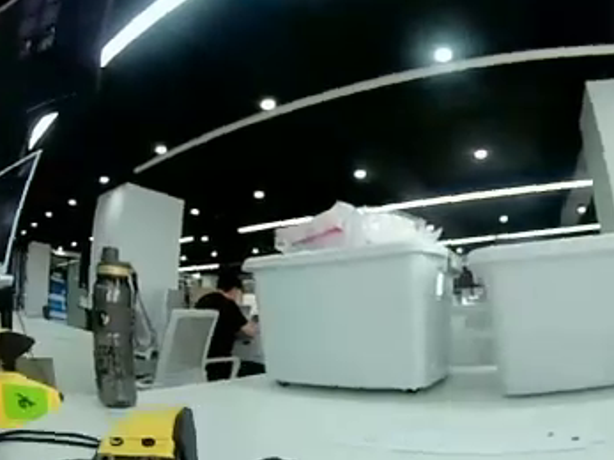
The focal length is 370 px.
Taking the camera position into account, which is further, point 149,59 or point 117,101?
point 117,101

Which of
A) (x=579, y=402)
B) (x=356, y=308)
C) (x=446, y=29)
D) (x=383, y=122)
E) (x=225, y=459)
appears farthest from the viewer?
(x=383, y=122)

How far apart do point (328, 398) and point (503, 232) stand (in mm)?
5206

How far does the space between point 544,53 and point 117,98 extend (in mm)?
3946

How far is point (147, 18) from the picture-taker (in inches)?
78.05

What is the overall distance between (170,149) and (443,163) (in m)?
3.310

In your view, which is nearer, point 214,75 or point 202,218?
point 214,75

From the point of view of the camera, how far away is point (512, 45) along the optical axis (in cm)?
233.2

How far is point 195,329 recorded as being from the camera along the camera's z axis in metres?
1.643

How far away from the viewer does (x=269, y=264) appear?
0.780 meters

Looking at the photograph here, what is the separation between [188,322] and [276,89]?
2.478 m

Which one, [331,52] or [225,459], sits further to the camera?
[331,52]

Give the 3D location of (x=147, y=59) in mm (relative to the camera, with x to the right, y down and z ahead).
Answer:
(-1540, -1489, 2937)

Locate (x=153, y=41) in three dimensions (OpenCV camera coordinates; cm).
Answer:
(-142.1, -155.0, 272.9)

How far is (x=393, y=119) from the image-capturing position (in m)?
3.629

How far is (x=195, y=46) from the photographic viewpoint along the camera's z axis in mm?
2834

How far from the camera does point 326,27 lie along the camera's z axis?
101.06 inches

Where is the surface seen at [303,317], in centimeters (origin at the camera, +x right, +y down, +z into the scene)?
(-1.1, 17.2, 73.2)

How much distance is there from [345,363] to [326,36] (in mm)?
2649

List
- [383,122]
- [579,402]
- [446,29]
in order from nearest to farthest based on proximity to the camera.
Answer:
[579,402], [446,29], [383,122]

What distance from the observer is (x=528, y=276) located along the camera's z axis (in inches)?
18.40

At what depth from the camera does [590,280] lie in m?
0.415
